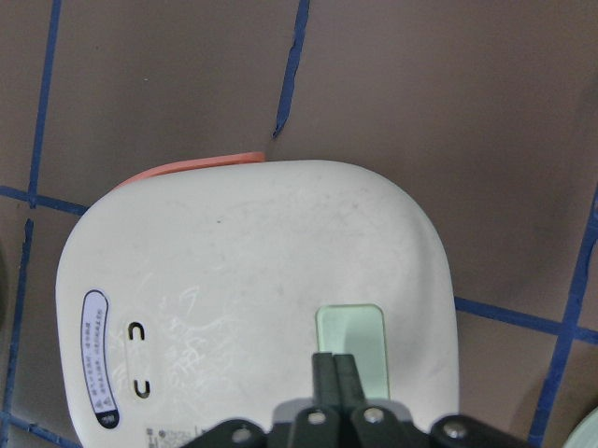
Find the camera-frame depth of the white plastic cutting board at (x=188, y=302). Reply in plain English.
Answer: Looks like 7.2 inches.
